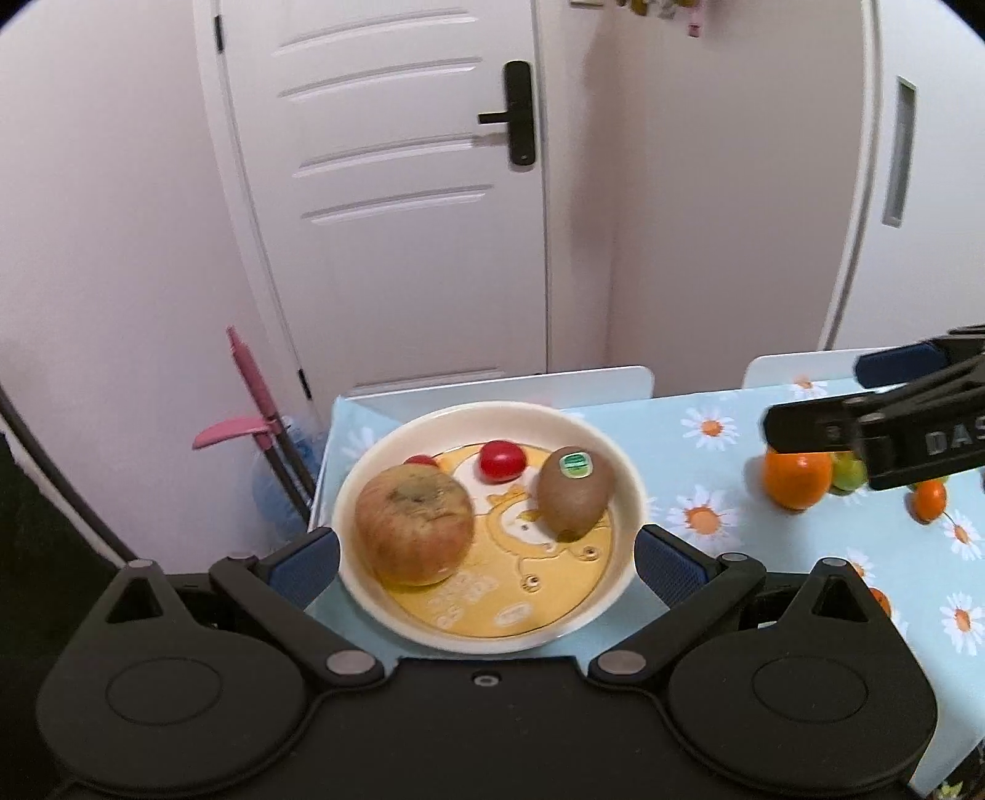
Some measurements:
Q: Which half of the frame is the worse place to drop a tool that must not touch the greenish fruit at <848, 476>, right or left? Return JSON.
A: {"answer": "right"}
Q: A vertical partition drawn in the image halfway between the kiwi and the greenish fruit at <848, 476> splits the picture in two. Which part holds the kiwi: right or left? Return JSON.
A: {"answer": "left"}
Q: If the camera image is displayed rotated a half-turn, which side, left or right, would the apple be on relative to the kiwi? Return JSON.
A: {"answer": "right"}
